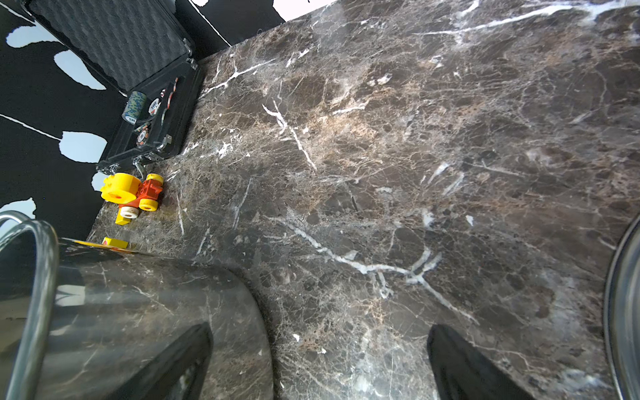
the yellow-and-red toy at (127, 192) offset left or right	left 32.7 centimeters
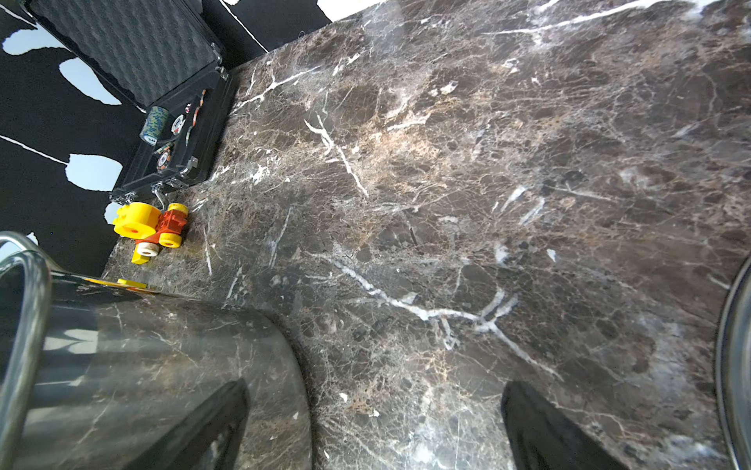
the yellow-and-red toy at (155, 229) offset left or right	left 32.6 centimeters
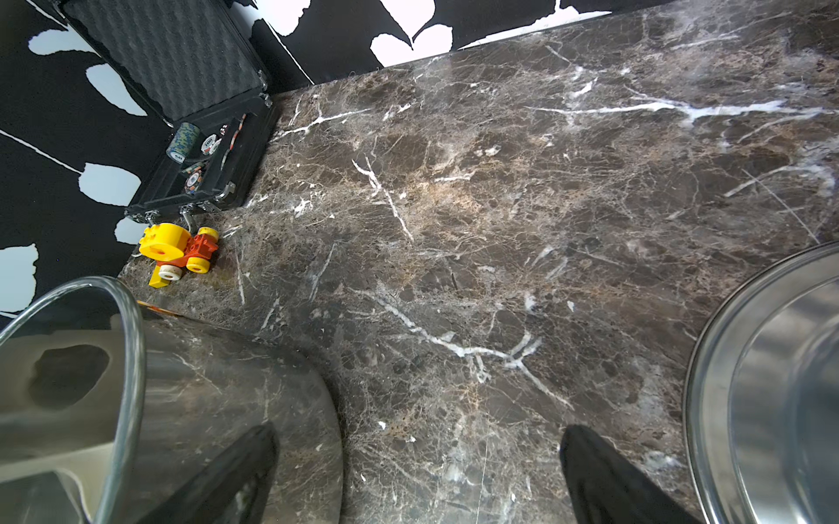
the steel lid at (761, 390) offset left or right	right 20.2 centimeters
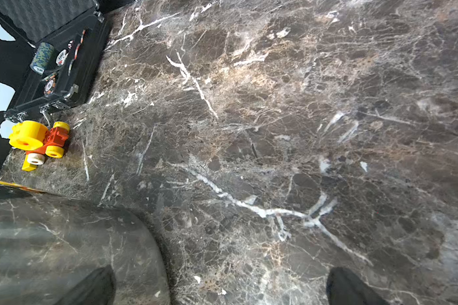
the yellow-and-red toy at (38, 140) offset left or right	left 32.4 centimeters
